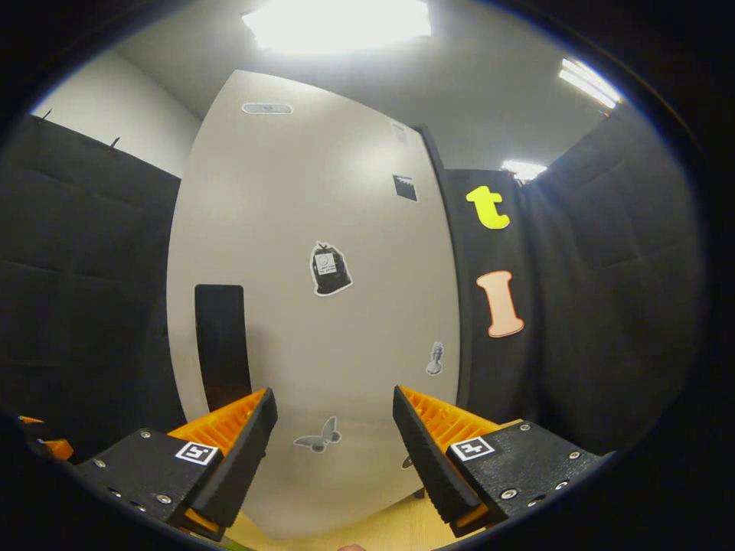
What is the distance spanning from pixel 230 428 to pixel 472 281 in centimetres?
99.3

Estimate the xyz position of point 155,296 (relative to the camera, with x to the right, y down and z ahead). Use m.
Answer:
(-0.824, 0.090, 0.682)

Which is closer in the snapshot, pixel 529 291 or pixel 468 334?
pixel 468 334

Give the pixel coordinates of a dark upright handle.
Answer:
[221,344]

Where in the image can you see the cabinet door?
[315, 306]

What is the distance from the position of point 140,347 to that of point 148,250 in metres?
0.482

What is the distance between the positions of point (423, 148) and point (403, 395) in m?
0.447

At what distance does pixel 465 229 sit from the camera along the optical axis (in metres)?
1.030

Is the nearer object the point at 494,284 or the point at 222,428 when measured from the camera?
the point at 222,428

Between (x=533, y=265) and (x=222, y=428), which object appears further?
(x=533, y=265)

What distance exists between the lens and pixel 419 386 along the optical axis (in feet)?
0.874

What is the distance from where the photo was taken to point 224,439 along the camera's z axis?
2.82 inches

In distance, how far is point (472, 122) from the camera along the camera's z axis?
1753 mm

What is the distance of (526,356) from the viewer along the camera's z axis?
804mm

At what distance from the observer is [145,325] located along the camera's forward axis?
0.616 metres

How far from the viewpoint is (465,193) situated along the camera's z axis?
1.111 m

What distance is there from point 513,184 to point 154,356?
191.9 centimetres

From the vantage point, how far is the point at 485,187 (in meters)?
1.115

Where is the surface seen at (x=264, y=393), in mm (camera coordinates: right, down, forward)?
(-62, 85, 127)

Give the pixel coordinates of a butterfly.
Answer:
(318, 439)
